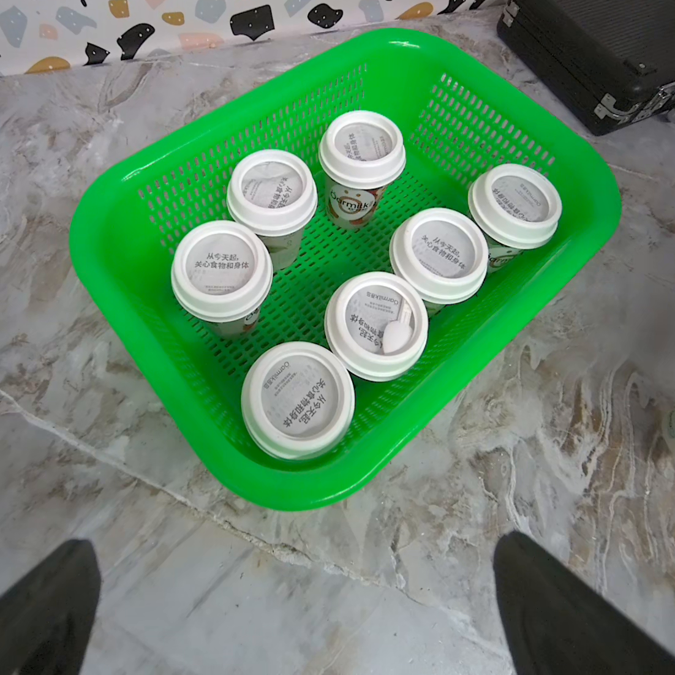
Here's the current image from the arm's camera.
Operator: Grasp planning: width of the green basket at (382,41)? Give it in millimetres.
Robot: 265 millimetres.
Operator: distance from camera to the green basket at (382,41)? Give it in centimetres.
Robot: 38 centimetres.
